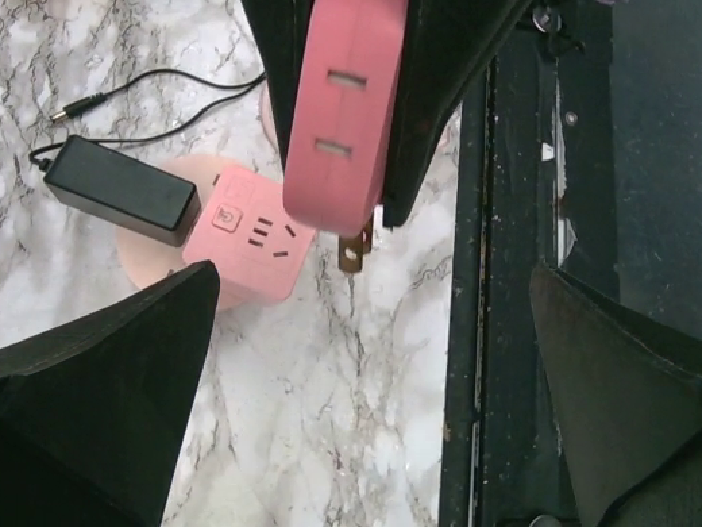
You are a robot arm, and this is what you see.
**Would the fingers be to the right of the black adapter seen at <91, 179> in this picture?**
Yes

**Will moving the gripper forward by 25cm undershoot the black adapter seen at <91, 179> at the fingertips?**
No

